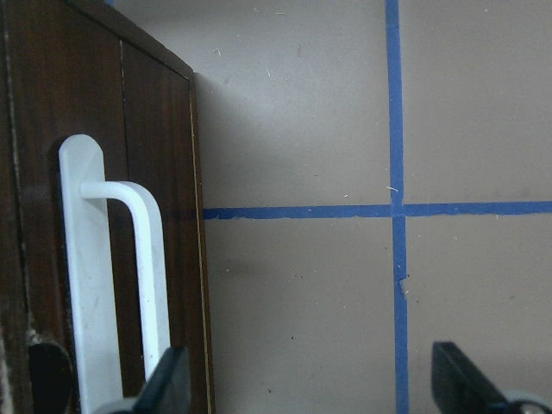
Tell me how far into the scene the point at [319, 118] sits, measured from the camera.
Somewhere near 12.5 in.
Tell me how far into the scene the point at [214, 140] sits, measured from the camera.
Somewhere near 13.1 in.
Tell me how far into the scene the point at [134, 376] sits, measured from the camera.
Somewhere near 8.4 in.
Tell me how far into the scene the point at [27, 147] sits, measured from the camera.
Somewhere near 5.9 in.
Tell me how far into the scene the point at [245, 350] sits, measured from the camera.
Somewhere near 13.4 in.
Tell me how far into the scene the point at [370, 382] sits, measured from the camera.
Somewhere near 12.8 in.
